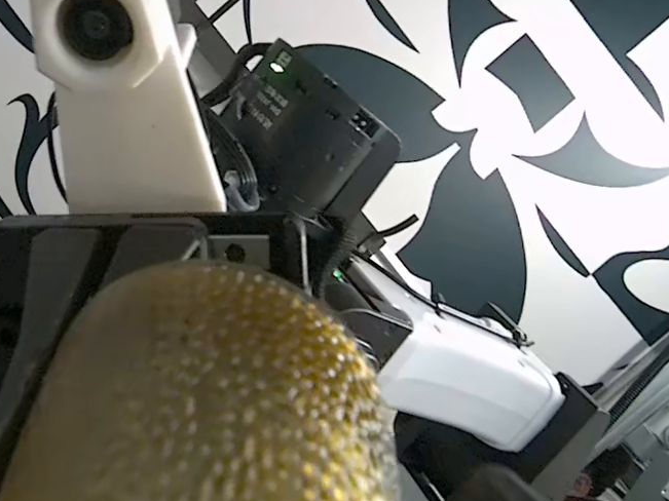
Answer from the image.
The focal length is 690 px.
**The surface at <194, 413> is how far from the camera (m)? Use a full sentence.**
The surface at <194, 413> lies at roughly 0.104 m from the camera.

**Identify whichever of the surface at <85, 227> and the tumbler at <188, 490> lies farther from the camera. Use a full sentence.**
Of the surface at <85, 227> and the tumbler at <188, 490>, the camera is farther from the surface at <85, 227>.

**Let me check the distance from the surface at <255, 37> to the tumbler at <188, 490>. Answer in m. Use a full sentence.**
Between the surface at <255, 37> and the tumbler at <188, 490>, the distance is 0.744 m.

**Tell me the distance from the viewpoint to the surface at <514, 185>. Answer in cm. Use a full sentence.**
The surface at <514, 185> appears at a camera distance of 89.7 cm.

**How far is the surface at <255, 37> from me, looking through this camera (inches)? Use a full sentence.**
The z-distance from the camera to the surface at <255, 37> is 31.0 in.

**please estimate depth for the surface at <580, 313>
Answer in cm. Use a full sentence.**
The surface at <580, 313> appears at a camera distance of 94.7 cm.

